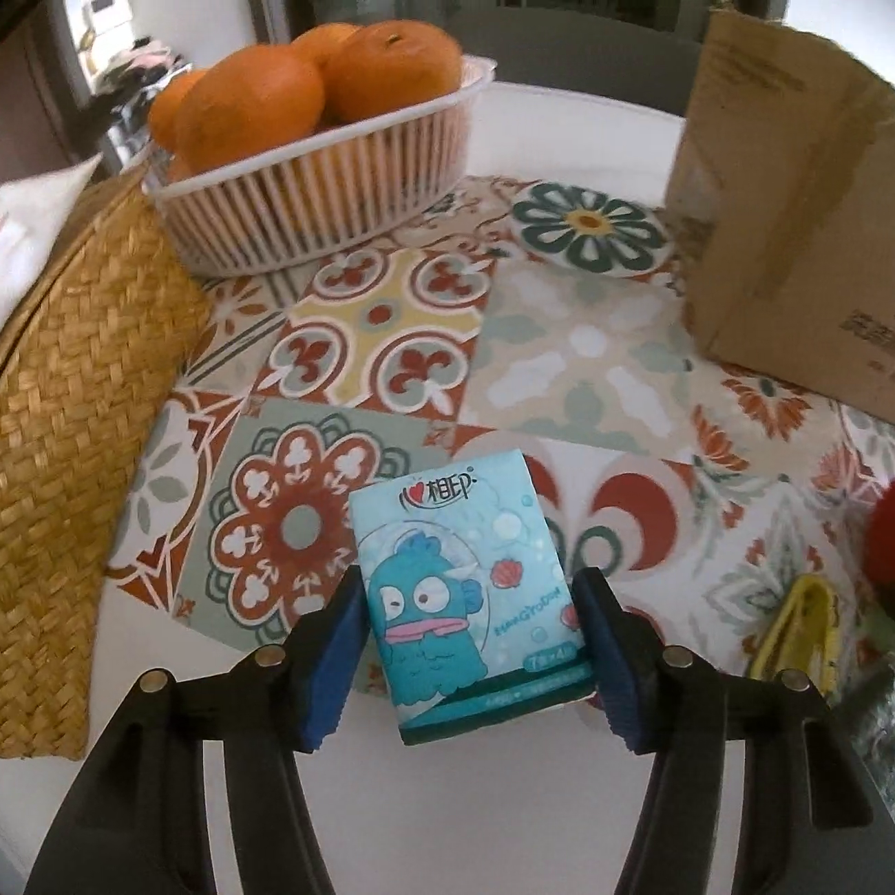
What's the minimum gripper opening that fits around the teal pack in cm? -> 4.9 cm
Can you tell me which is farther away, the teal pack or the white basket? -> The white basket
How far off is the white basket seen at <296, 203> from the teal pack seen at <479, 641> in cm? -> 19.4 cm
